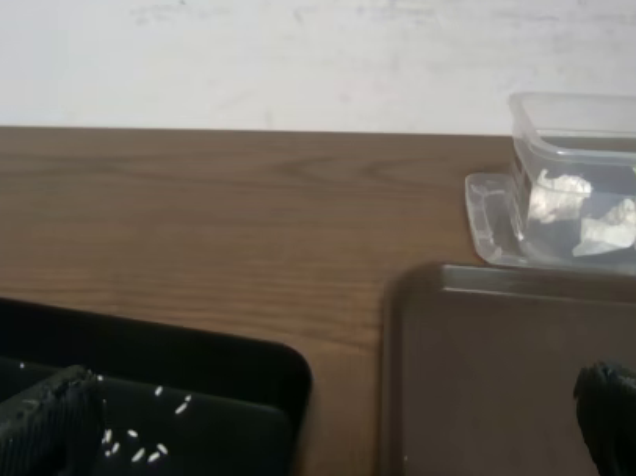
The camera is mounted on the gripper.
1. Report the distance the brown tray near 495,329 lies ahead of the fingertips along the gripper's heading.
20.0 cm
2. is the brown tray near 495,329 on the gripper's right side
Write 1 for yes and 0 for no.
1
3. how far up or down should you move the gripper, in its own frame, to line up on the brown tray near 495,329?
down by 14.8 cm
